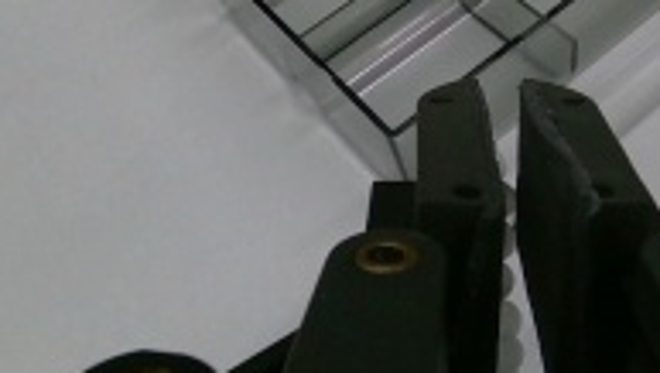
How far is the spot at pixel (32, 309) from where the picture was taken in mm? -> 235 mm.
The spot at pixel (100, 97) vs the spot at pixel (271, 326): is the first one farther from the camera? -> Yes.
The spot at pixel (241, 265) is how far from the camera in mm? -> 223 mm.
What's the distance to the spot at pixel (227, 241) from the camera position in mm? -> 229 mm.
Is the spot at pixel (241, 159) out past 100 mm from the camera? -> Yes.
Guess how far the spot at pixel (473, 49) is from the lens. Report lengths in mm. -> 236 mm.
